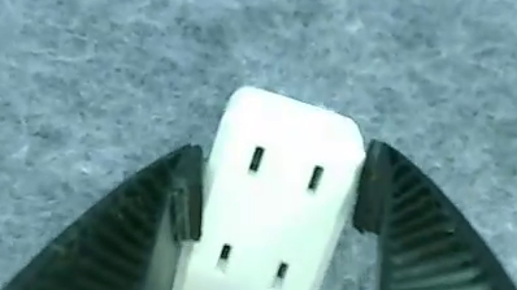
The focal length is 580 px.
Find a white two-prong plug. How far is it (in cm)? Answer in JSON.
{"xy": [287, 156], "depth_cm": 11.1}
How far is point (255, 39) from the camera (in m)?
0.12
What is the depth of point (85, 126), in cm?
12.8
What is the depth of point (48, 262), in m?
0.09
